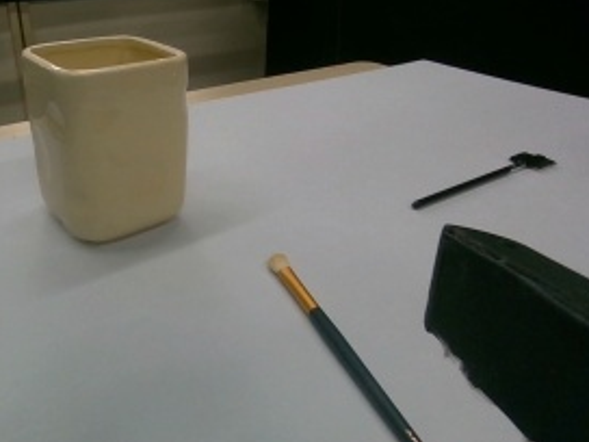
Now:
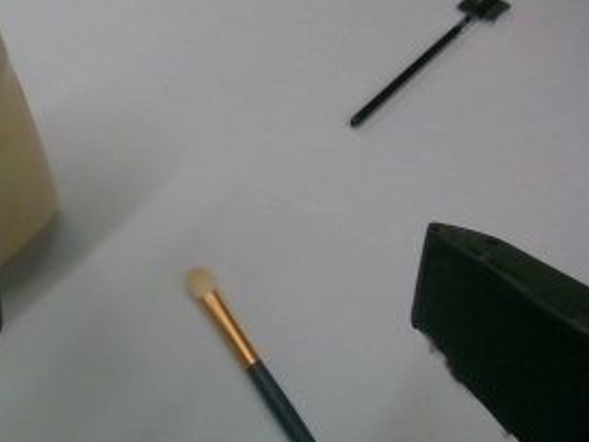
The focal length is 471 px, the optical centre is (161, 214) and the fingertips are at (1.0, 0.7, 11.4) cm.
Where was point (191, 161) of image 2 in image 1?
[284, 207]
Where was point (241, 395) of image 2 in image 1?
[302, 329]
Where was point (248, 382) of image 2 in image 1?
[308, 321]
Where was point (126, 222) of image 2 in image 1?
[229, 229]
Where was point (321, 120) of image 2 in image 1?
[388, 202]
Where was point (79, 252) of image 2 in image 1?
[190, 239]
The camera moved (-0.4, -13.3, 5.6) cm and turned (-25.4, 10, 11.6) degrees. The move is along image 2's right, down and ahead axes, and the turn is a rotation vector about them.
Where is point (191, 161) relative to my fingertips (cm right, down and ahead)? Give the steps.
In image 1: (284, 207)
Lens distortion: small
Corrected for the turn = (284, 207) rotated by (25.4, -10, -11.6) degrees = (181, -33)
Shift in y = -33 − 161 = -194 px
Pixels from centre = -33 − 214 = -247 px
Depth = (focal length × move down − pixels from centre × move ahead) ÷ shift = (471 × (-13.3) − (-247) × 5.6) ÷ (-194) = (-6264.3 − (-1383.2)) ÷ (-194) = -4881.1 ÷ (-194) = 25.2 cm
Right of the camera = (x − centre x) × depth ÷ focal length = (191 − 161) × 25.2 ÷ 471 = 1.6 cm
Down from the camera = (y − centre y) × depth ÷ focal length = (161 − 214) × 25.2 ÷ 471 = -2.8 cm
From the fingertips = (right, down, depth) − fingertips = (1.6, -2.8, 25.2) − (1.0, 0.7, 11.4) = (0.6, -3.5, 13.8) cm
Between the fingers? no
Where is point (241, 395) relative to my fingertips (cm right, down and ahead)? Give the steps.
In image 1: (302, 329)
Lens distortion: small
Corrected for the turn = (302, 329) rotated by (25.4, -10, -11.6) degrees = (214, 96)
Shift in y = 96 − 395 = -299 px
Pixels from centre = 96 − 214 = -118 px
Depth = (focal length × move down − pixels from centre × move ahead) ÷ shift = (471 × (-13.3) − (-118) × 5.6) ÷ (-299) = (-6264.3 − (-660.8)) ÷ (-299) = -5603.5 ÷ (-299) = 18.7 cm
Right of the camera = (x − centre x) × depth ÷ focal length = (241 − 161) × 18.7 ÷ 471 = 3.2 cm
Down from the camera = (y − centre y) × depth ÷ focal length = (395 − 214) × 18.7 ÷ 471 = 7.2 cm
From the fingertips = (right, down, depth) − fingertips = (3.2, 7.2, 18.7) − (1.0, 0.7, 11.4) = (2.2, 6.5, 7.3) cm
Between the fingers? no
